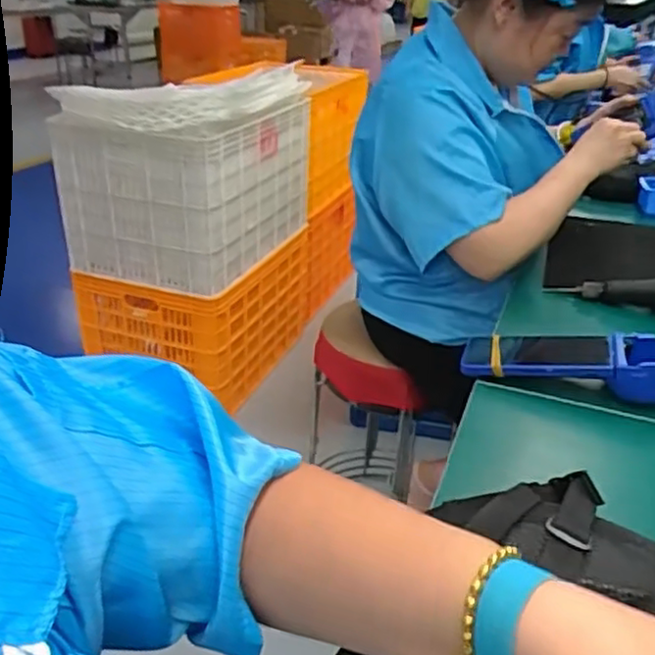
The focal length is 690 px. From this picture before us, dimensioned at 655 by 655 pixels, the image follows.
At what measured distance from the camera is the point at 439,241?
99.2 centimetres

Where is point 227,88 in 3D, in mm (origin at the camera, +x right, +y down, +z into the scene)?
(-216, -518, 1493)

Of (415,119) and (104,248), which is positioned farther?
(104,248)

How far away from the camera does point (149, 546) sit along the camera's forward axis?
1.083 ft

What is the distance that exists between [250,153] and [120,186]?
12.70 inches

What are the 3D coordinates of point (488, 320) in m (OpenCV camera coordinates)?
(0.272, -0.012, 1.160)

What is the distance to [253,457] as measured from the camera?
0.41m

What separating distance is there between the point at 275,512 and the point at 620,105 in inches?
38.70

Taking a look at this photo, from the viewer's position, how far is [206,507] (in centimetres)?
36.7

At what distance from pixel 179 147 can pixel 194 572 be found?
1303 millimetres

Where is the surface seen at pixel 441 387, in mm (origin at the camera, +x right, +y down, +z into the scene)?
(201, 106, 1213)

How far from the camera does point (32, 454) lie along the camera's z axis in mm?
295

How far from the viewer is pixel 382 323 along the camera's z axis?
3.912ft

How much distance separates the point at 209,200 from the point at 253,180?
206mm

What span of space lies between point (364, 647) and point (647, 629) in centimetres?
14.8

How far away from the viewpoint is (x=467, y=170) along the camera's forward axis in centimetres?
97.3

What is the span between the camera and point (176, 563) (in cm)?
34.9

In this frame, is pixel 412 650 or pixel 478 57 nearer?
pixel 412 650

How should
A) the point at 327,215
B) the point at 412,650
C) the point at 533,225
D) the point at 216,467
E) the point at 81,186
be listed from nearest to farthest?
the point at 412,650 < the point at 216,467 < the point at 533,225 < the point at 81,186 < the point at 327,215

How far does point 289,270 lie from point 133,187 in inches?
24.42

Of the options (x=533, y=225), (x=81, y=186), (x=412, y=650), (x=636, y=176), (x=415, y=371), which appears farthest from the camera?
(x=81, y=186)

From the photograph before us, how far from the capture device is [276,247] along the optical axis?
6.509 feet

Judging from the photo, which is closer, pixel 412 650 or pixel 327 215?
pixel 412 650
